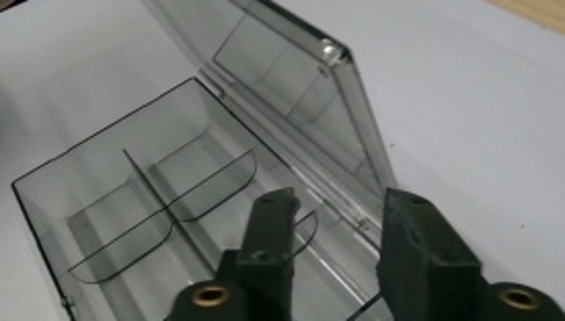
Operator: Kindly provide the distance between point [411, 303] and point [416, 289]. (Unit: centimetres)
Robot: 0.3 cm or so.
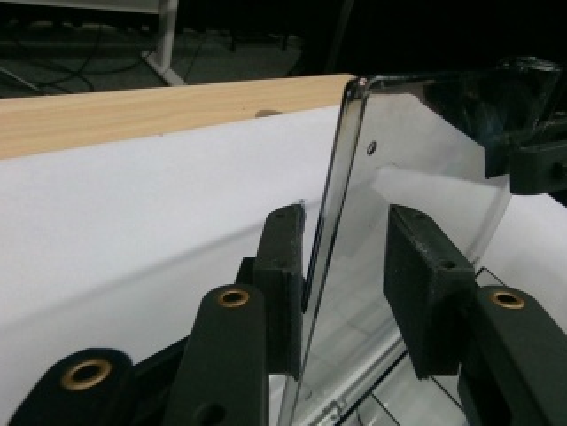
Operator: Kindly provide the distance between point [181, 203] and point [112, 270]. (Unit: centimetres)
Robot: 6.8 cm or so.
